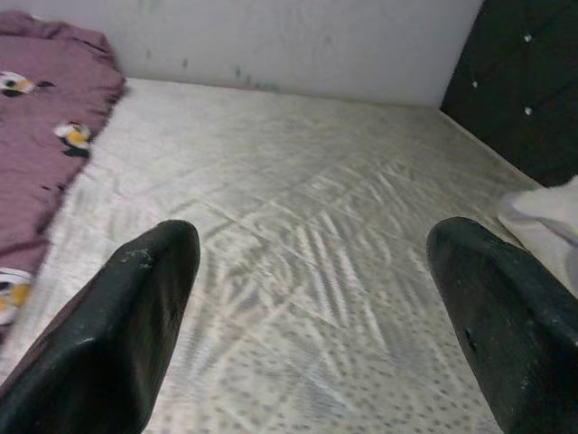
Q1. For this image, determine the depth of the surface at 75,116. Answer in meters.
A1. About 0.863 metres from the camera.

Q2. how far is it the surface at 320,167 to the surface at 480,297
Answer in meters.
A2. Close to 0.864 metres.

Q3. Can you tell how far the surface at 476,253 is from the camera? Answer in meters.
A3. 0.080 metres from the camera.

Q4. The surface at 320,167 is less than 0.6 metres from camera, true?
A4. No.

